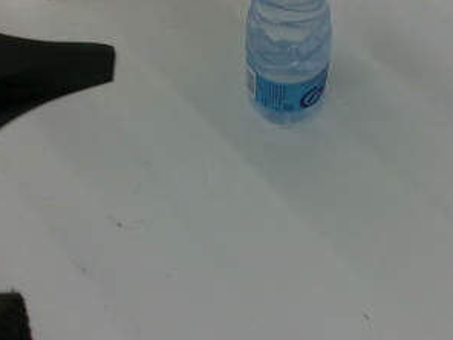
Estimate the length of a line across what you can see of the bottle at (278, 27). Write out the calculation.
Actual size ≈ 6.1 cm
Edges: (247, 27), (329, 27)
Apparent size = 329 - 247 = 82 px
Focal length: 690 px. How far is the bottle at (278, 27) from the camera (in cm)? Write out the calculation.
Depth = focal length · actual size / apparent size = 690 · 6.1 / 82 = 51.3 cm
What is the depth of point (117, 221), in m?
0.52
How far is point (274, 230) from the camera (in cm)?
52.2
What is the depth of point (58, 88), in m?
0.34
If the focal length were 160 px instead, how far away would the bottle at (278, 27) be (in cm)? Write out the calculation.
Depth = focal length · actual size / apparent size = 160 · 6.1 / 82 = 11.9 cm
